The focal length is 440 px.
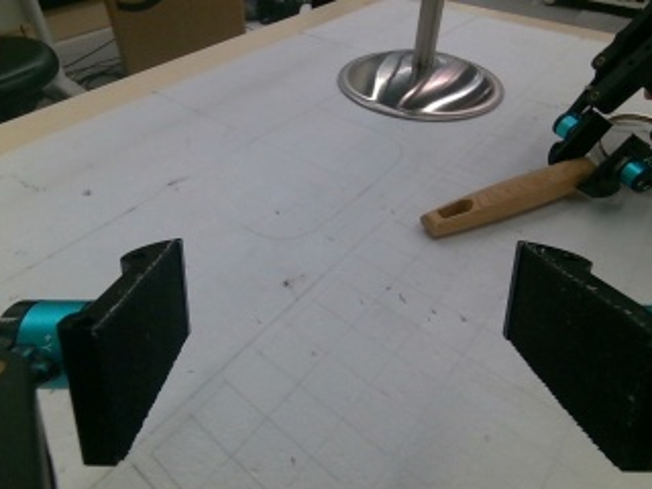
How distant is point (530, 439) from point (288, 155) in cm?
23.2

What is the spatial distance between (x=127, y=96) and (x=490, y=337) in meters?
0.364

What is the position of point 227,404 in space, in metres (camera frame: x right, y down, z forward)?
(-0.041, 0.066, 0.179)

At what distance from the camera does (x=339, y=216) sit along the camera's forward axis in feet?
0.893

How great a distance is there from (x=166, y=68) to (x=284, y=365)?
37.9 cm

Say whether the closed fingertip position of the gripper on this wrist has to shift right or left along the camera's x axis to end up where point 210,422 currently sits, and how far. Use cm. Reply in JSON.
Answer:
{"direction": "left", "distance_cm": 5.0}

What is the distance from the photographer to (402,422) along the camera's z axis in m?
0.177

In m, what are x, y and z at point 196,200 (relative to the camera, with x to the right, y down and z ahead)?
(-0.083, -0.028, 0.280)

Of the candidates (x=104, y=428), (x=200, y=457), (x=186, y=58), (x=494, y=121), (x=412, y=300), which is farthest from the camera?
(x=186, y=58)

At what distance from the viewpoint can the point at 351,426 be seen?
174 millimetres

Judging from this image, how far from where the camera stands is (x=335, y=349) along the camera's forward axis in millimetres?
201

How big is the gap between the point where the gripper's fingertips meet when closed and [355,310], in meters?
0.109

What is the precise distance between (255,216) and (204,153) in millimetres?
87

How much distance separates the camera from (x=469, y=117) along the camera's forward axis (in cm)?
37.5

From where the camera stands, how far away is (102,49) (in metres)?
1.824

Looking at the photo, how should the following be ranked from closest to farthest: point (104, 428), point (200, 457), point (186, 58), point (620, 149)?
point (104, 428)
point (200, 457)
point (620, 149)
point (186, 58)

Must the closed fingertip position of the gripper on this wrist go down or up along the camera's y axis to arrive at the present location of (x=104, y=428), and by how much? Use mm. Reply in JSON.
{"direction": "down", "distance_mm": 23}

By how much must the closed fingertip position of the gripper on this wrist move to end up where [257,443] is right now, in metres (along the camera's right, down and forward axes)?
(-0.031, 0.070, 0.055)

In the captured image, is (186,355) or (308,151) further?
(308,151)

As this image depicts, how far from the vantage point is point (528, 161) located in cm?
32.9

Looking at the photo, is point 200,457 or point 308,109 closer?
point 200,457

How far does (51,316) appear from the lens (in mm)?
75

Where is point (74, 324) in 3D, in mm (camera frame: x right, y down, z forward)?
(-38, 12, 64)

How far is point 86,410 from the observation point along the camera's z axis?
6.6 cm

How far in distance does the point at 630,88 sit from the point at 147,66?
61.32 inches

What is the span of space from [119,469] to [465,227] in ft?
0.695

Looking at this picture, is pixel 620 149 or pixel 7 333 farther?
pixel 620 149
